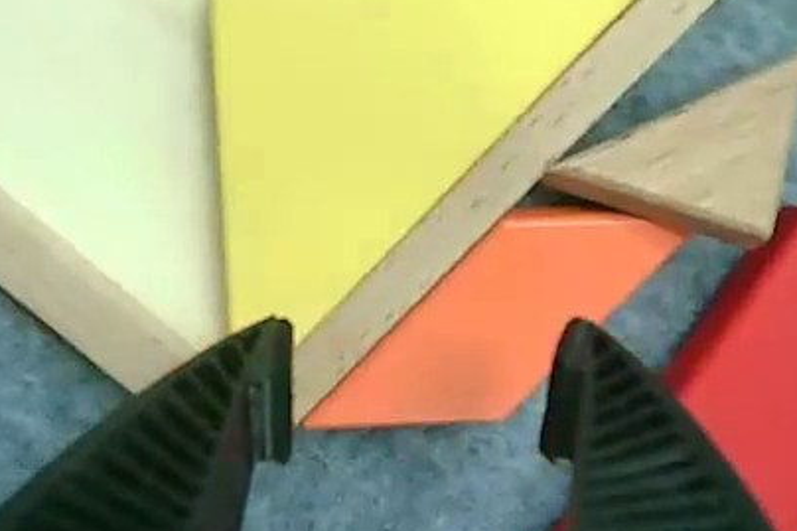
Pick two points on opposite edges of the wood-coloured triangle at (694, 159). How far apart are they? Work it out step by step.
Actual size ≈ 2.2 cm
Edges: (673, 113), (732, 241)
Apparent size = √((732 − 673)² + (241 − 113)²) = 141 px
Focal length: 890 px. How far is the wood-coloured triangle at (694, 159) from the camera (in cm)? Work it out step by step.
Depth = focal length × actual size / apparent size = 890 × 2.2 / 141 = 13.9 cm
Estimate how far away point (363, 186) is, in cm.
13.9
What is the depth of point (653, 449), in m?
0.095
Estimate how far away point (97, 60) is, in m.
0.138
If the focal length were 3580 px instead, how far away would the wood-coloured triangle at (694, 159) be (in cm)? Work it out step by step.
Depth = focal length × actual size / apparent size = 3580 × 2.2 / 141 = 55.9 cm
